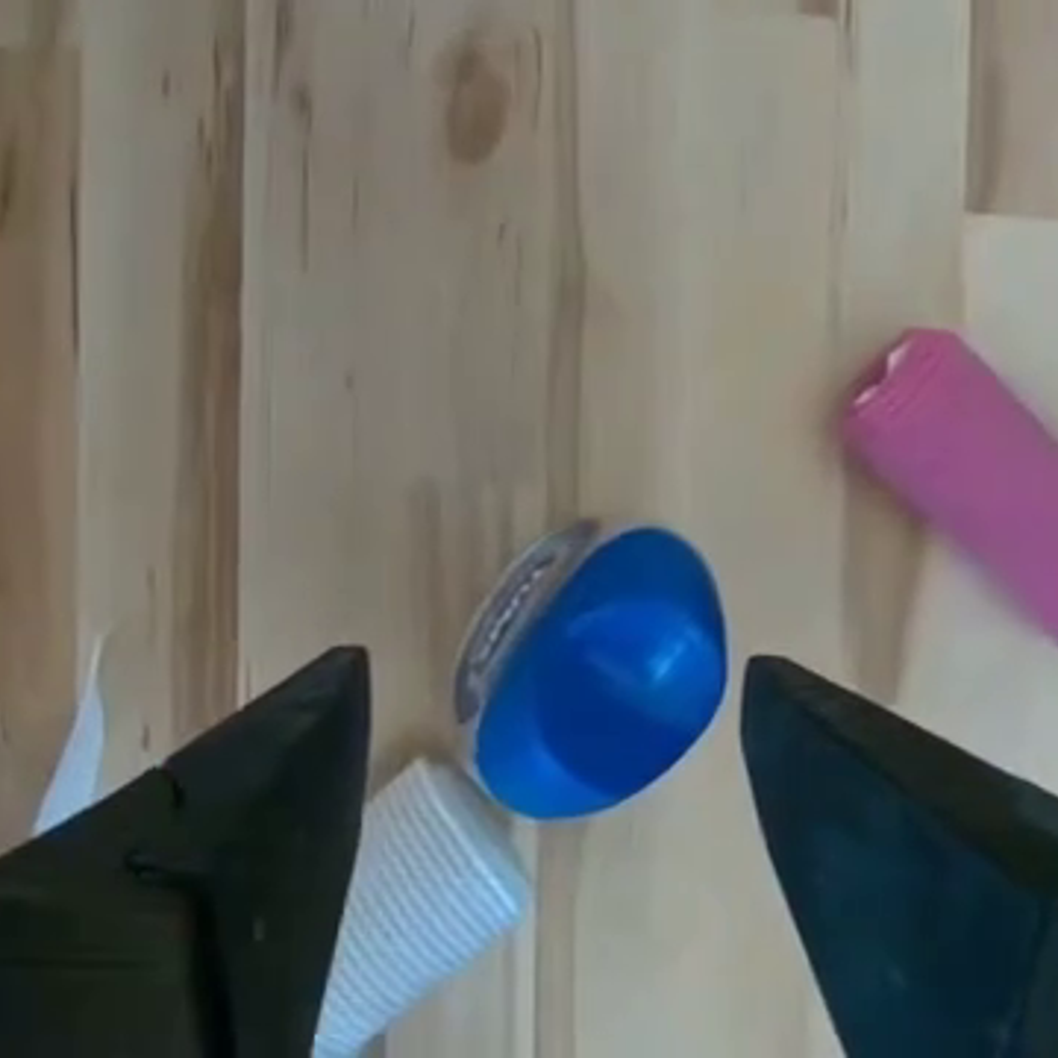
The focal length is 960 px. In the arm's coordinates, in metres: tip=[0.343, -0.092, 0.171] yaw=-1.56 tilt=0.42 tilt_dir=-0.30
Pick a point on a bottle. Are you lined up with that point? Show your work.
Bottle: pixel (589, 674)
Where the gripper would land: (444, 632)
Offset right in the picture: about 0.022 m
Offset up in the picture: about -0.005 m
Picture right, in the arm's axes = (cos(yaw), sin(yaw)) = (cos(-1.56), sin(-1.56)) = (0.011, -1.000)
Picture up, in the arm's axes = (-sin(yaw), cos(yaw)) = (1.000, 0.011)
Move = offset right * picture right + offset up * picture up = 0.022 * (0.011, -1.000) + (-0.005) * (1.000, 0.011) = (-0.005, -0.022) m
Goal = tip + move = (0.343, -0.092) + (-0.005, -0.022) = (0.338, -0.114) m
Length of the move = sqrt((-0.005)^2 + (-0.022)^2) = 0.023 m
Lined up (within 0.02 m)? 0.023 >= 0.02, so no
